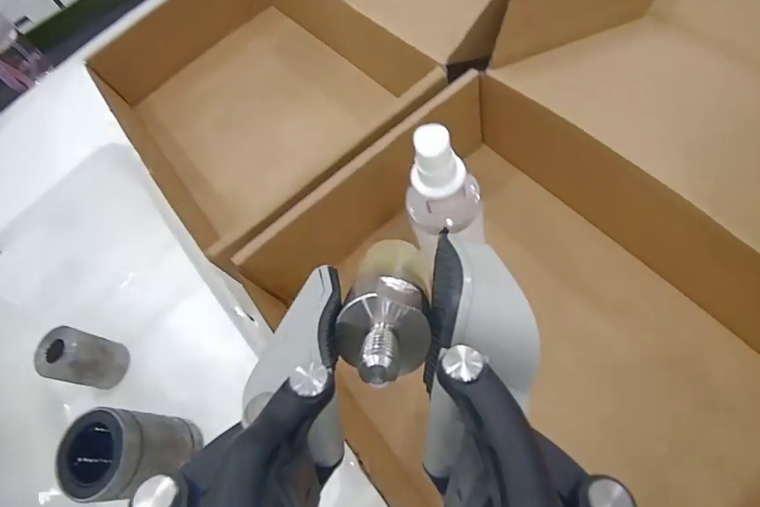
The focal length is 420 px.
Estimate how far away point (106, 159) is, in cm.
29.4
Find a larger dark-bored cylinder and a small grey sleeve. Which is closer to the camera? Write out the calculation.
Larger dark-bored cylinder: pixel (118, 450), depth ≈ 22.6 cm
Small grey sleeve: pixel (83, 354), depth ≈ 29.3 cm
Depths: 22.6 < 29.3
Answer: larger dark-bored cylinder
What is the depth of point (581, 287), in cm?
27.3
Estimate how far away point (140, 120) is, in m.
0.45
